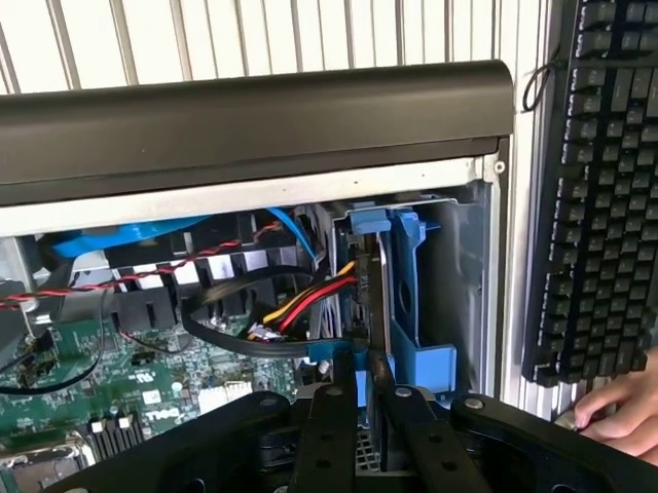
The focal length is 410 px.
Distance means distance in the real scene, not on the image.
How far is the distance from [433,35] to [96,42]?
0.826 ft

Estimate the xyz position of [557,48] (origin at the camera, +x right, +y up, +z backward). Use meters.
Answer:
(0.191, 0.169, -0.333)

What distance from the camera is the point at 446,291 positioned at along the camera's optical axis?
24.0cm

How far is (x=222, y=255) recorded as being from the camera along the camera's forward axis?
22.4 centimetres

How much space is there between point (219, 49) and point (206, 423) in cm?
28.6

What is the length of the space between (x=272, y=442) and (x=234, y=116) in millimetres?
110

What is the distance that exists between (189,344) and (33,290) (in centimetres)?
18.0

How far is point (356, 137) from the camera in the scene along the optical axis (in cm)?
15.5

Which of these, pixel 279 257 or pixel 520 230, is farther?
pixel 520 230

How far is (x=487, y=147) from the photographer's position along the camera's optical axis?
166 millimetres

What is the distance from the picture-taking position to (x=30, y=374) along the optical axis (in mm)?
311

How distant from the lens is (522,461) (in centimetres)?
9.0

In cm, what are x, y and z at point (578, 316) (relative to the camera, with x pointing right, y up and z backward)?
(23.0, -6.1, -36.9)

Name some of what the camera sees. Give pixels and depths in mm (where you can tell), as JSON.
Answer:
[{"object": "disk", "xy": [371, 299], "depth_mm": 196}, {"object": "blue drive bays", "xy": [412, 299], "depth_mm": 227}, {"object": "cables", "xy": [301, 305]}, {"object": "keyboard", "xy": [596, 185], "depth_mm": 336}]

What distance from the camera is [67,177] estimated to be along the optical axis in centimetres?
14.4

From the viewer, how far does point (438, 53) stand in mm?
322

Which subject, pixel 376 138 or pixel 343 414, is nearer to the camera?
pixel 343 414

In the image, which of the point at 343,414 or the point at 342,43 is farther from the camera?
the point at 342,43
